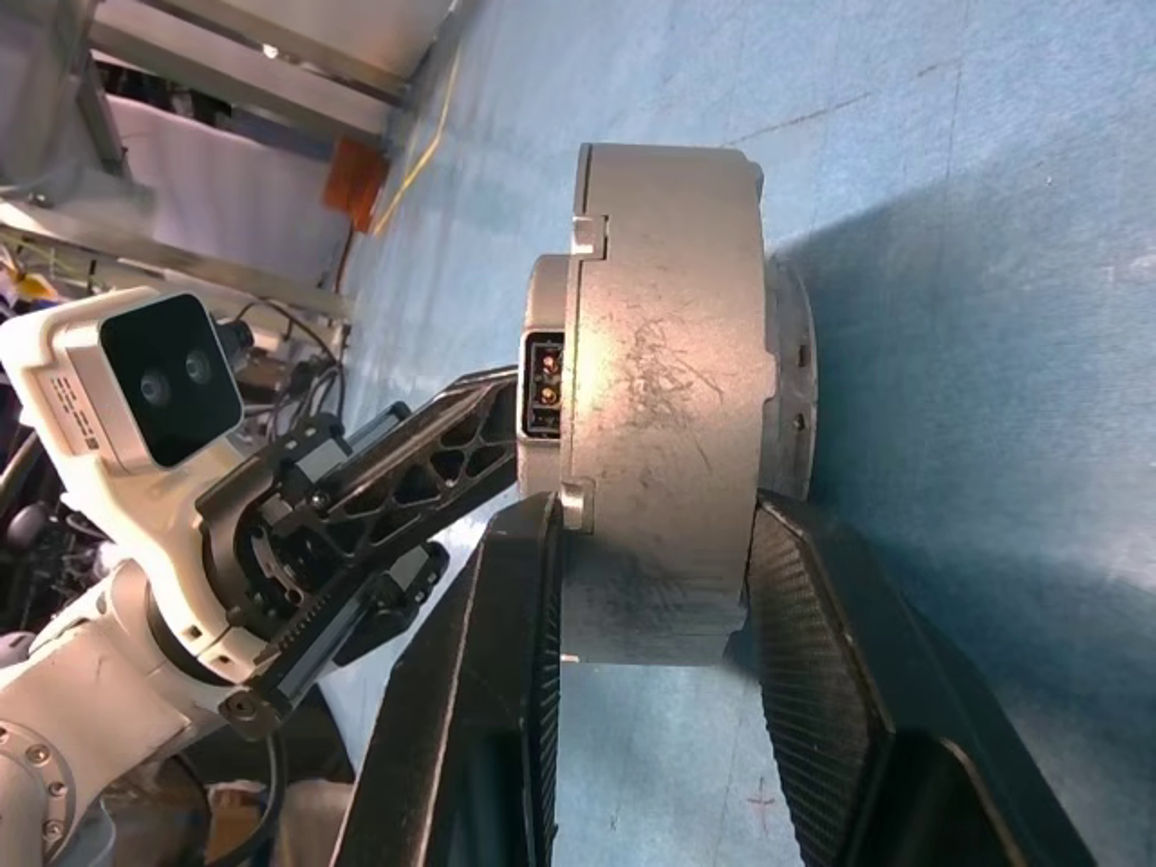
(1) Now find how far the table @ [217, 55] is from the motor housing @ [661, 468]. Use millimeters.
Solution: 1042
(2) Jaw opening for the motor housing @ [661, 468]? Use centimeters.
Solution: 4.4
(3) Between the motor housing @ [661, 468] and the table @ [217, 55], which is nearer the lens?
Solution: motor housing
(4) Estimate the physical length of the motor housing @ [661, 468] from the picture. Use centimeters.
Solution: 7.8
